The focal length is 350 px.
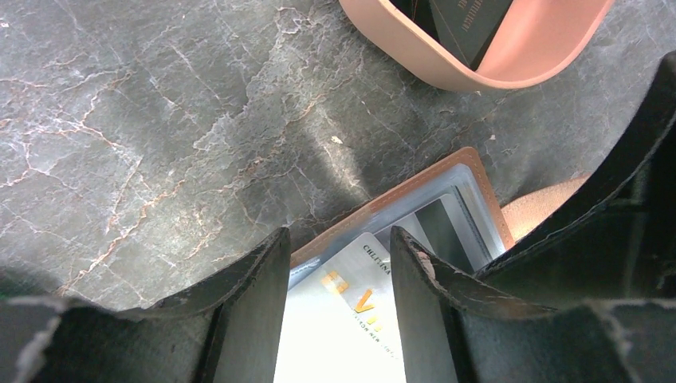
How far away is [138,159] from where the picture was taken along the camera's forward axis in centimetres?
14.0

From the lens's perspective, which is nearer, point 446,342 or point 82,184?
point 446,342

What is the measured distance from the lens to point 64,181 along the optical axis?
0.136 meters

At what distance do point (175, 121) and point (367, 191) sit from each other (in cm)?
8.8

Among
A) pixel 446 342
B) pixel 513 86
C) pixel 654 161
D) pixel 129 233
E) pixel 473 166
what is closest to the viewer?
pixel 446 342

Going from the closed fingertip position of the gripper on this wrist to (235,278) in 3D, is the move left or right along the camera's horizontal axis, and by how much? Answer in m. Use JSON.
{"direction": "left", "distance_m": 0.026}

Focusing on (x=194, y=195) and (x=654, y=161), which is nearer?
(x=654, y=161)

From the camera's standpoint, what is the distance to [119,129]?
0.446 ft

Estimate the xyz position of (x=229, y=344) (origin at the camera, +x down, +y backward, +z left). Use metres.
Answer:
(0.030, -0.069, 0.023)

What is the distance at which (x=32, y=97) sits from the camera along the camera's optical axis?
0.419ft

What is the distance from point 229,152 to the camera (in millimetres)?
147

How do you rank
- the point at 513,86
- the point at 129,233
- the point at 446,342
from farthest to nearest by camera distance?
the point at 129,233 > the point at 513,86 > the point at 446,342

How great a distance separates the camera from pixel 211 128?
5.64 inches

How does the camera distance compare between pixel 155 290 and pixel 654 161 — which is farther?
pixel 155 290

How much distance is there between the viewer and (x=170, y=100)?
13.8 cm

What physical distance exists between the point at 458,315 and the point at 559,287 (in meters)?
0.090

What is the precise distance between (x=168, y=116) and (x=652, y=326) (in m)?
0.153

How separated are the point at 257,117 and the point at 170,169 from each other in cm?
4.2

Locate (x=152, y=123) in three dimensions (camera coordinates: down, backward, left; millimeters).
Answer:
(-28, -138, 77)

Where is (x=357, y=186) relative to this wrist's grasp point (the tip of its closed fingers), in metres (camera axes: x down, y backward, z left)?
(-0.022, -0.013, -0.009)

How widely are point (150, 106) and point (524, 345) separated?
0.147 meters

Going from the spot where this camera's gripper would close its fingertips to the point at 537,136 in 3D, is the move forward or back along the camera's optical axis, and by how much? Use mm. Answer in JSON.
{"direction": "forward", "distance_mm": 28}

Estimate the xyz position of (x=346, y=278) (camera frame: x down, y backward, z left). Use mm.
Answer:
(38, -155, -1)

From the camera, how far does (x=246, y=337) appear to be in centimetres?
8.0

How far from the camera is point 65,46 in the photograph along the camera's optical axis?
0.416 feet

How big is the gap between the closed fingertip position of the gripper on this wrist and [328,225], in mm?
15

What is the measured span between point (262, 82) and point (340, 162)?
0.048 meters
